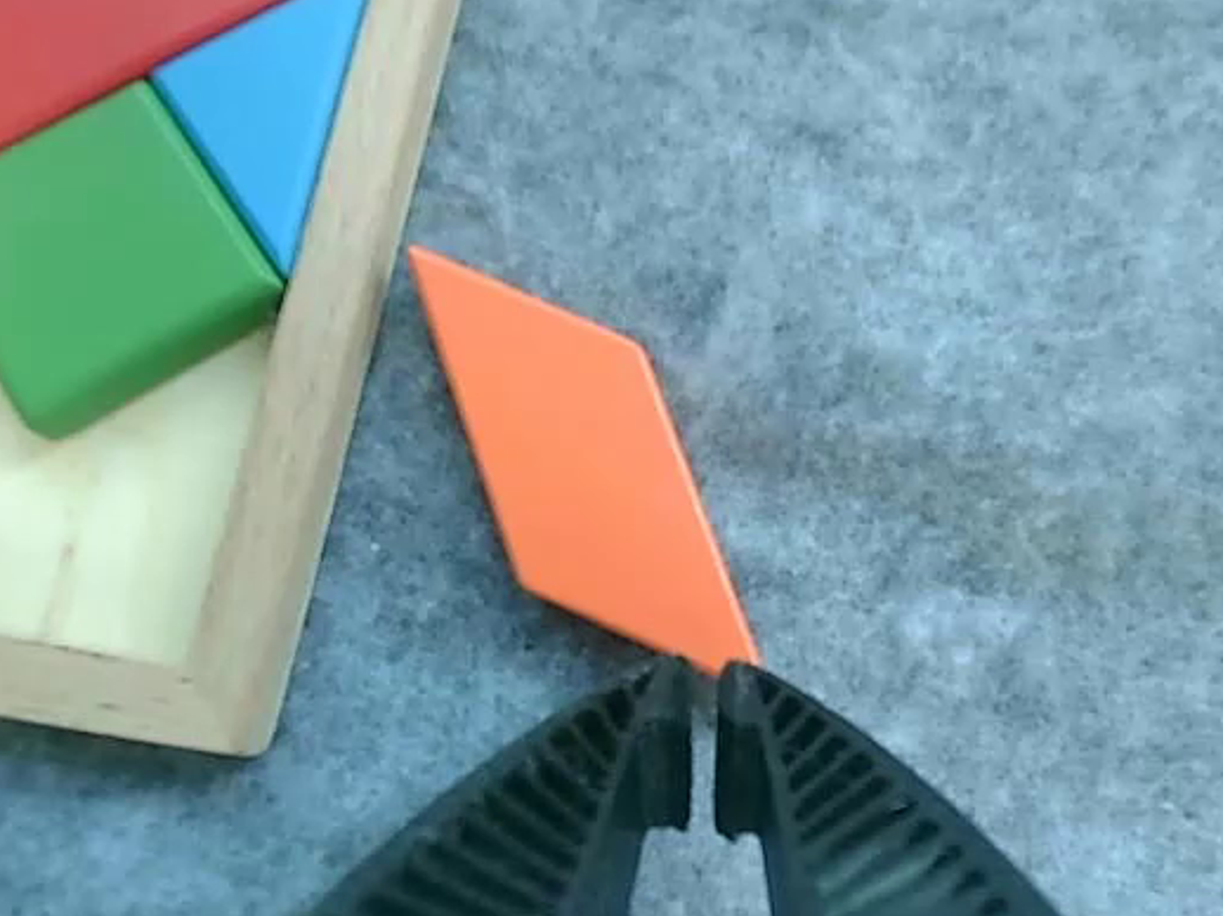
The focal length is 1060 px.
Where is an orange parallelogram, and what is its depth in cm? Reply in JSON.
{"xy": [584, 459], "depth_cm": 13.5}
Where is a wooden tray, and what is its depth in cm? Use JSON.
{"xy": [324, 371], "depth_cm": 13.9}
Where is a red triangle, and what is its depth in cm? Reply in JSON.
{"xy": [140, 1], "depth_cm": 14.4}
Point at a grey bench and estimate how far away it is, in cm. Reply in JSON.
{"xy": [1108, 275], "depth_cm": 15.8}
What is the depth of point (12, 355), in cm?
13.4
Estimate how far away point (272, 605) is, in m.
0.133
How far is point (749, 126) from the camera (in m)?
0.158
